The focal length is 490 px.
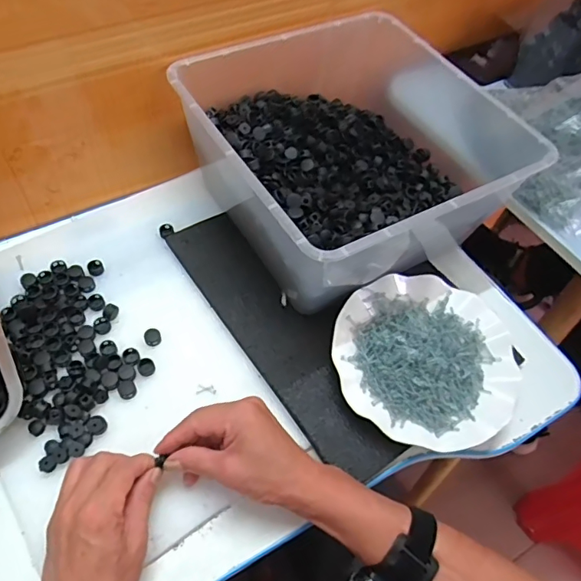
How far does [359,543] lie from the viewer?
38.6 centimetres

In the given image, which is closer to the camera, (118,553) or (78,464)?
(118,553)

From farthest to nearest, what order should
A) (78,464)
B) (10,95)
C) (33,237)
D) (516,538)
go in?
(516,538), (33,237), (10,95), (78,464)

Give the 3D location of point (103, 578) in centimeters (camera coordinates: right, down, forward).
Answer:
(-13.5, 20.8, 33.9)

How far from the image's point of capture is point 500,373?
1.667 feet

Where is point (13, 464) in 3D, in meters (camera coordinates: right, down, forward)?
(-0.251, 0.158, 0.423)

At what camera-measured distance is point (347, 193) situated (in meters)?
0.598

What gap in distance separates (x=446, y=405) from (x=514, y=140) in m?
0.305

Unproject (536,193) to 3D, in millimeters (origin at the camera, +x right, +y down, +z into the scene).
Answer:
(278, -109, 583)

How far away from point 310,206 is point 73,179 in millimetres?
273

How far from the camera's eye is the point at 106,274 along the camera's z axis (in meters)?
0.543

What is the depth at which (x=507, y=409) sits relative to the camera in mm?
487

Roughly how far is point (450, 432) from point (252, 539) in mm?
205

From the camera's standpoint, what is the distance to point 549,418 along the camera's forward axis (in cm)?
52.4

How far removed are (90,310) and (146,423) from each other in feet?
0.465

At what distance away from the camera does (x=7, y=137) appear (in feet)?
1.598

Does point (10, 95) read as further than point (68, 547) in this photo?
Yes

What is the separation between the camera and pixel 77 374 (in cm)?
46.2

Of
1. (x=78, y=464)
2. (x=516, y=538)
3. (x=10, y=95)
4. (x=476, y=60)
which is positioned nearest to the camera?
(x=78, y=464)

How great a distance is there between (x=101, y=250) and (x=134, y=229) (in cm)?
4.7

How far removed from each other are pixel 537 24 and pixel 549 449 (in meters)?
0.910

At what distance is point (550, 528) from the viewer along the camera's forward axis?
3.293 feet

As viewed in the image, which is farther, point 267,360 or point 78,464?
point 267,360
